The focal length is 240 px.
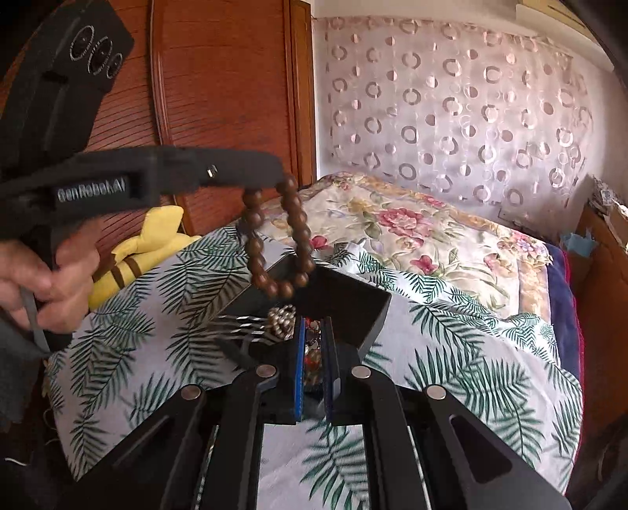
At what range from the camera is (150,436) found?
0.043 meters

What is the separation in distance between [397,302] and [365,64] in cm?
206.0

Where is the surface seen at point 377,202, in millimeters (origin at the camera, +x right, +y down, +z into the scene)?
(326, -315, 1161)

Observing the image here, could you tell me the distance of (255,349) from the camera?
198mm

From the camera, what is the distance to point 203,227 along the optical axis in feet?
3.125

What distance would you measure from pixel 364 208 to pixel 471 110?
1242mm

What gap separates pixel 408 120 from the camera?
1547mm

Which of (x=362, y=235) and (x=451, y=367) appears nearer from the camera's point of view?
(x=451, y=367)

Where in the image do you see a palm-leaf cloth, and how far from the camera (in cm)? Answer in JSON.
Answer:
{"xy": [451, 353], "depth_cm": 22.0}

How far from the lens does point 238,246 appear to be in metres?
0.403

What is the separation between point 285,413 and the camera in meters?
0.069

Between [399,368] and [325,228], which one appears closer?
[399,368]

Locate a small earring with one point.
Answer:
(313, 347)

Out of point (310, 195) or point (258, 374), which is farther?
point (310, 195)

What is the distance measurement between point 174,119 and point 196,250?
2.060ft

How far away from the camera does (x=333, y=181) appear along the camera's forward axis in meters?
1.276

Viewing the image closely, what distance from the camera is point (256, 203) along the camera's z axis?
12.9cm

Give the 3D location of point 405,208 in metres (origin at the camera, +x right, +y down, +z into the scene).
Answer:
(0.458, -0.279, 1.115)

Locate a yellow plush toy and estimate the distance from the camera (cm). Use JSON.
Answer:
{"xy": [145, 243], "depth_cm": 53.8}

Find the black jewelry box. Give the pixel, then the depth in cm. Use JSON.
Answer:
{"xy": [345, 301], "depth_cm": 25.1}

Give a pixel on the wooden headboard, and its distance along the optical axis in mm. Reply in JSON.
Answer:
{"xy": [219, 90], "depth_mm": 736}

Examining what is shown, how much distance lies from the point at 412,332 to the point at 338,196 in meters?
1.003
